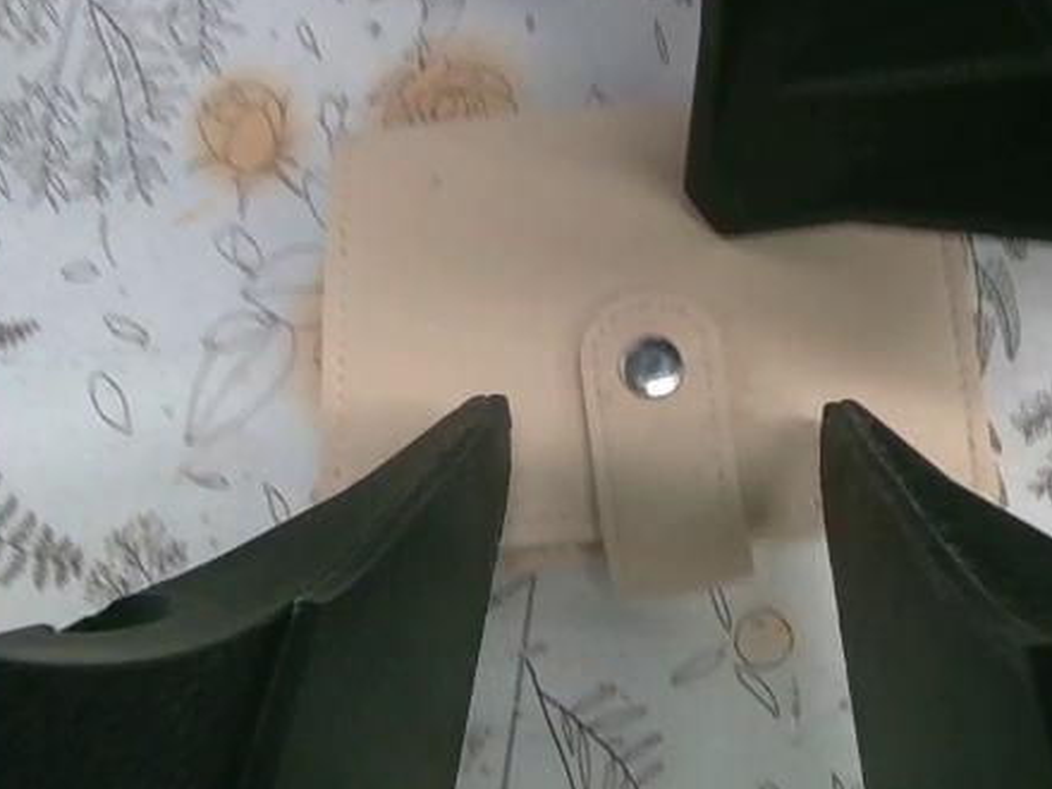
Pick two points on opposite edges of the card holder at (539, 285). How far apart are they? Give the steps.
True size ≈ 11.2 cm
Edges: (324, 344), (976, 356)
Apparent size = √((976 - 324)² + (356 - 344)²) = 652 px
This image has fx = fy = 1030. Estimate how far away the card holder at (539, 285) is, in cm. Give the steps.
Depth = focal length × true size / apparent size = 1030 × 11.2 / 652 = 17.7 cm
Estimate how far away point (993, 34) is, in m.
0.10
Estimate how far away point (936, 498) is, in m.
0.10
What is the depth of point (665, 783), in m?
0.16
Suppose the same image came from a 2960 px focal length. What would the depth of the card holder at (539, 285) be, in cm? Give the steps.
Depth = focal length × true size / apparent size = 2960 × 11.2 / 652 = 50.8 cm
